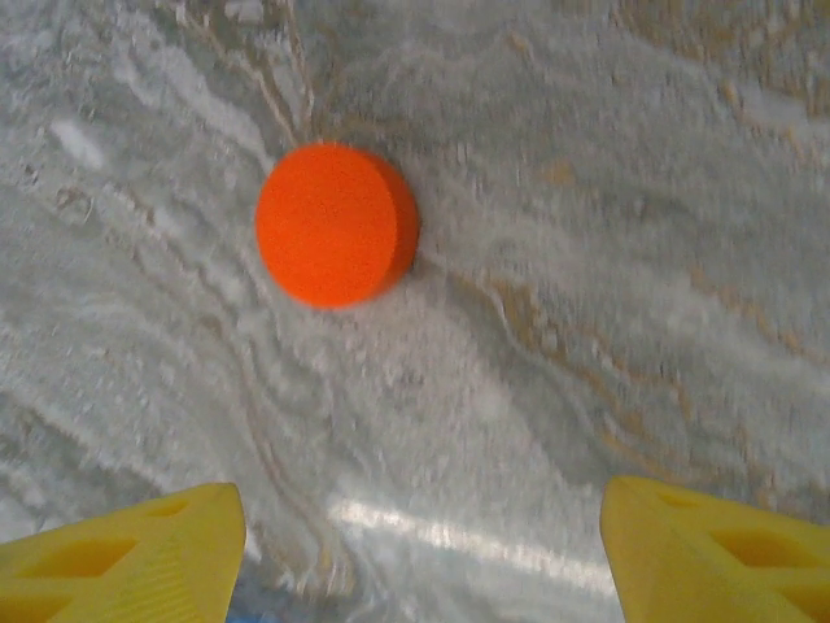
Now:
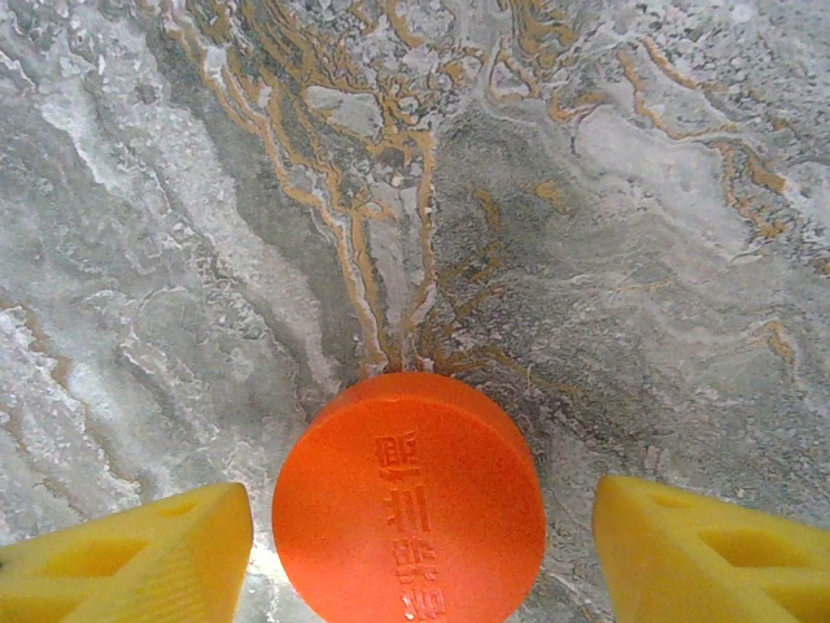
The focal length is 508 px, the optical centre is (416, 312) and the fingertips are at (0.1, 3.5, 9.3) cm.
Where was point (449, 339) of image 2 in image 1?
[327, 119]
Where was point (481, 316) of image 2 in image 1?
[341, 97]
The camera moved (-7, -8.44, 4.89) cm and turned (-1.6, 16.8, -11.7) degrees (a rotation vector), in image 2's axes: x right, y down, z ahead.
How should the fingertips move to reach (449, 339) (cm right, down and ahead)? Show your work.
Same point in image 1: (327, 119)
Lens distortion: small
Without the rotation = (327, 119) rotated by (1.6, -16.8, 11.7) degrees = (208, 53)
Parallax in y = 53 - 339 = -286 px
Pixels from centre = 53 - 312 = -259 px
Depth = (focal length * move down - pixels from centre * move ahead) / parallax = (508 * (-8.44) - (-259) * 4.89) / (-286) = (-4287.52 - (-1266.51)) / (-286) = -3021.01 / (-286) = 10.6 cm
Right of the camera = (x - centre x) * depth / focal length = (449 - 416) * 10.6 / 508 = 0.7 cm
Down from the camera = (y - centre y) * depth / focal length = (339 - 312) * 10.6 / 508 = 0.6 cm
Offset = (right, down, depth) - fingertips = (0.7, 0.6, 10.6) - (0.1, 3.5, 9.3) = (0.6, -2.9, 1.3) cm
Between the fingers? no
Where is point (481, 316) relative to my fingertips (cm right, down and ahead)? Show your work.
Same point in image 1: (341, 97)
Lens distortion: small
Without the rotation = (341, 97) rotated by (1.6, -16.8, 11.7) degrees = (229, 34)
Parallax in y = 34 - 316 = -282 px
Pixels from centre = 34 - 312 = -278 px
Depth = (focal length * move down - pixels from centre * move ahead) / parallax = (508 * (-8.44) - (-278) * 4.89) / (-282) = (-4287.52 - (-1359.42)) / (-282) = -2928.1 / (-282) = 10.4 cm
Right of the camera = (x - centre x) * depth / focal length = (481 - 416) * 10.4 / 508 = 1.3 cm
Down from the camera = (y - centre y) * depth / focal length = (316 - 312) * 10.4 / 508 = 0.1 cm
Offset = (right, down, depth) - fingertips = (1.3, 0.1, 10.4) - (0.1, 3.5, 9.3) = (1.2, -3.4, 1.1) cm
Between the fingers? no
